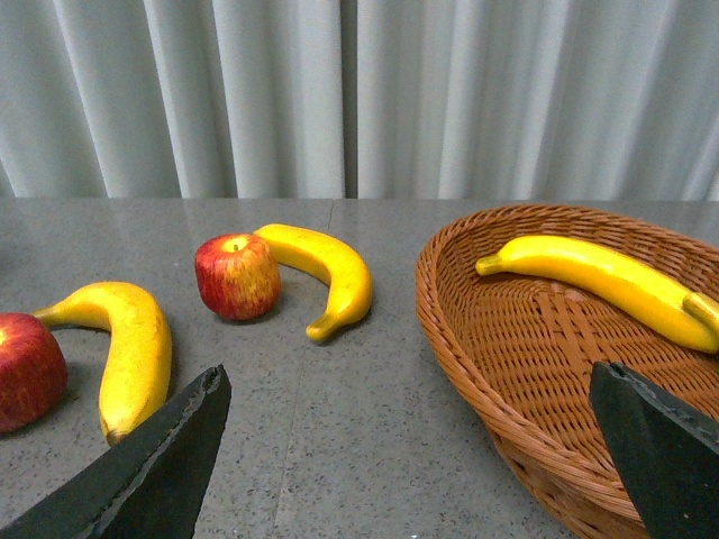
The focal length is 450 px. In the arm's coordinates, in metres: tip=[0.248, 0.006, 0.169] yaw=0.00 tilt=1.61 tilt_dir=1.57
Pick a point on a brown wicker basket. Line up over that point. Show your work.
Brown wicker basket: pixel (518, 341)
Where the gripper would land: below the picture
Offset right in the picture ≈ 0.108 m
Offset up in the picture ≈ 0.200 m
Picture right, in the arm's axes = (cos(yaw), sin(yaw)) = (cos(0.00), sin(0.00)) = (1.000, 0.000)
Picture up, in the arm's axes = (-sin(yaw), cos(yaw)) = (0.000, 1.000)
Move = offset right × picture right + offset up × picture up = 0.108 × (1.000, 0.000) + 0.200 × (0.000, 1.000) = (0.108, 0.200) m
Goal = tip + move = (0.248, 0.006) + (0.108, 0.200) = (0.356, 0.206) m
Length of the move = √(0.108² + 0.200²) = 0.227 m
Lined up before the move (within 0.02 m)? 0.227 ≥ 0.02, so no
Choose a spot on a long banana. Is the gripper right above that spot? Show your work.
Long banana: pixel (647, 294)
Where the gripper would land: below the picture
Offset right in the picture ≈ 0.212 m
Offset up in the picture ≈ 0.221 m
Picture right, in the arm's axes = (cos(yaw), sin(yaw)) = (cos(0.00), sin(0.00)) = (1.000, 0.000)
Picture up, in the arm's axes = (-sin(yaw), cos(yaw)) = (0.000, 1.000)
Move = offset right × picture right + offset up × picture up = 0.212 × (1.000, 0.000) + 0.221 × (0.000, 1.000) = (0.212, 0.221) m
Goal = tip + move = (0.248, 0.006) + (0.212, 0.221) = (0.460, 0.227) m
Length of the move = √(0.212² + 0.221²) = 0.306 m
Lined up (within 0.02 m)? 0.306 ≥ 0.02, so no
